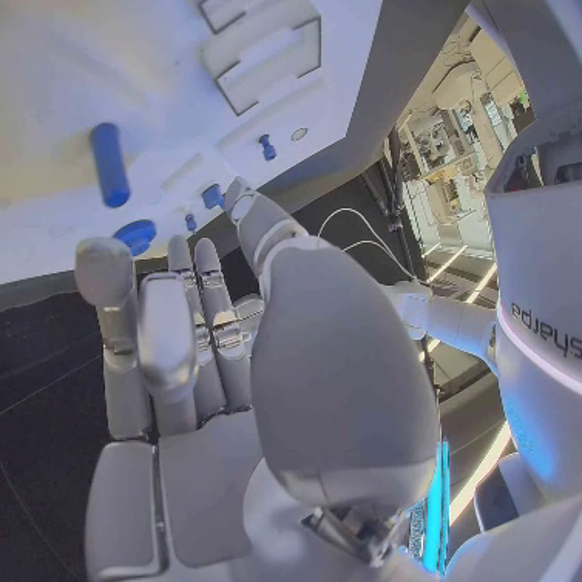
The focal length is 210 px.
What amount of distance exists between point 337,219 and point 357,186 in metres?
0.132

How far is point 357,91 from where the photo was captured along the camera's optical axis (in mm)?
197

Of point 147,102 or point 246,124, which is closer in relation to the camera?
point 147,102

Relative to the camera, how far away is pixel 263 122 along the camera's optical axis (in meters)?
0.172

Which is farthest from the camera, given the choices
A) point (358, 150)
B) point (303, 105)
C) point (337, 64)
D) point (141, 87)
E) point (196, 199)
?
point (358, 150)

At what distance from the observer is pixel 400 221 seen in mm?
719

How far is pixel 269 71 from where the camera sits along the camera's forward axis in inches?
4.05

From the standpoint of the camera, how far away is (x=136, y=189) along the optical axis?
0.154m

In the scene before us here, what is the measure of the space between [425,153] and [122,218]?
146.24 inches

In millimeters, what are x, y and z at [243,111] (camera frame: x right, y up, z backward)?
(-31, 102, -124)

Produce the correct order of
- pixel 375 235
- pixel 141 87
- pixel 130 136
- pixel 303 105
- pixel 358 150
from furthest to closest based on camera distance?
pixel 375 235 → pixel 358 150 → pixel 303 105 → pixel 130 136 → pixel 141 87

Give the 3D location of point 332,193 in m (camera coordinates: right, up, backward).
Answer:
(0.154, 0.278, -0.715)

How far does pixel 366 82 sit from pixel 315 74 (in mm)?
88

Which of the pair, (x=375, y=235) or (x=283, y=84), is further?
(x=375, y=235)

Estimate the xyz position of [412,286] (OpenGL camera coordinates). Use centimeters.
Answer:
(31.2, 0.8, -48.7)

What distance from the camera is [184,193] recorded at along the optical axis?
0.706 ft

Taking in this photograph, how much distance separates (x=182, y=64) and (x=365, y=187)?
74.7 centimetres

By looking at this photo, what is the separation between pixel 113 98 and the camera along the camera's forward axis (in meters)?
0.069

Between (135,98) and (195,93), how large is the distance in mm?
41

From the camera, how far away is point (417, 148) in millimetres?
2615

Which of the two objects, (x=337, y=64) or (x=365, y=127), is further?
(x=365, y=127)

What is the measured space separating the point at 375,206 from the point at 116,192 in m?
0.791

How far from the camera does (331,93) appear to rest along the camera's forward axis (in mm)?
178
